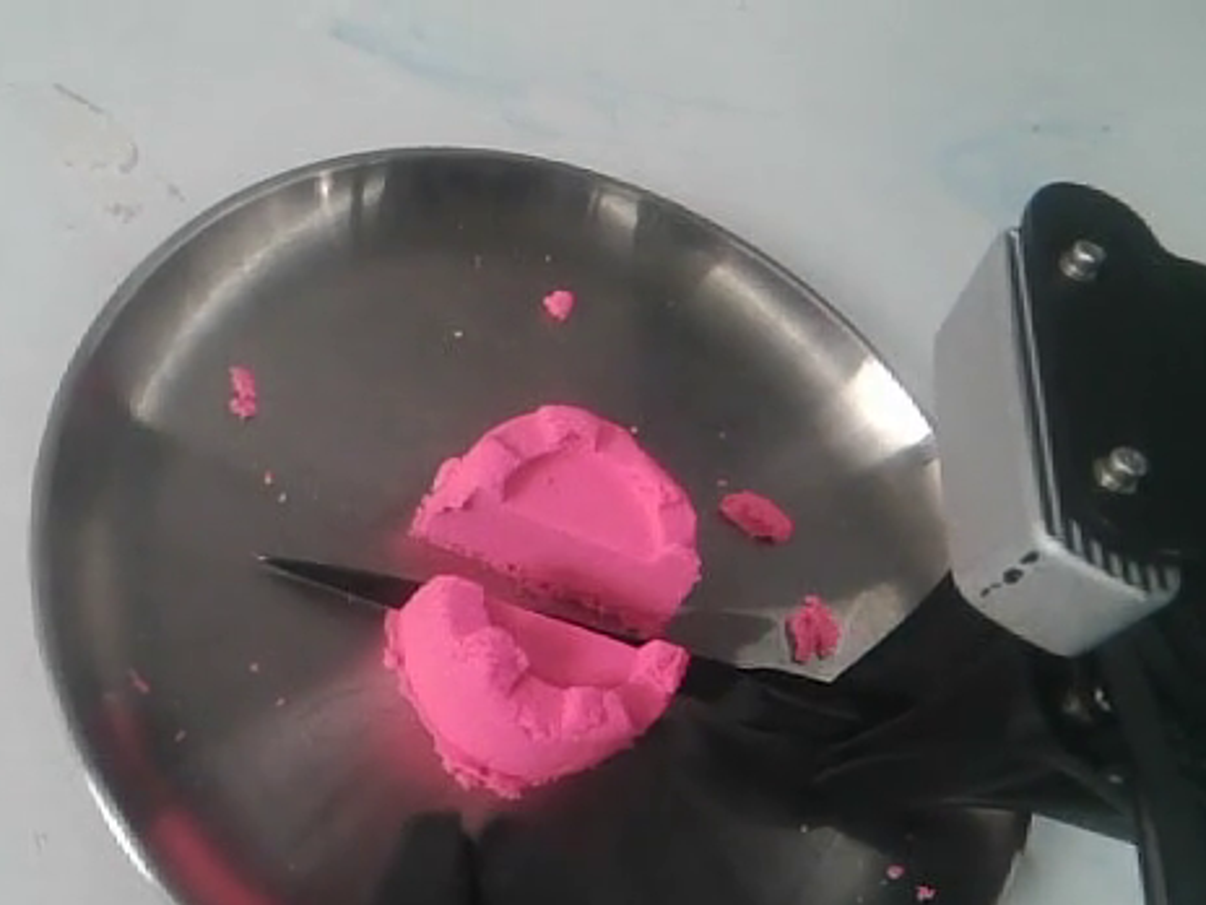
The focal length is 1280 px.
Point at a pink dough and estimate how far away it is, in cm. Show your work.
Location: (523, 695)
Edges: (386, 657), (634, 735)
Size in pixels = √((634 - 386)² + (735 - 657)²) = 260 px
Real size ≈ 6.1 cm
Distance from the camera = focal length × real size / size in pixels = 1280 × 6.1 / 260 = 30.0 cm
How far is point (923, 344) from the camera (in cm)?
41.8
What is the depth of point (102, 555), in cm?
29.3
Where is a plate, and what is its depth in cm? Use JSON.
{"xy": [258, 755], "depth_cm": 28.7}
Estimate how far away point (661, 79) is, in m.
0.437
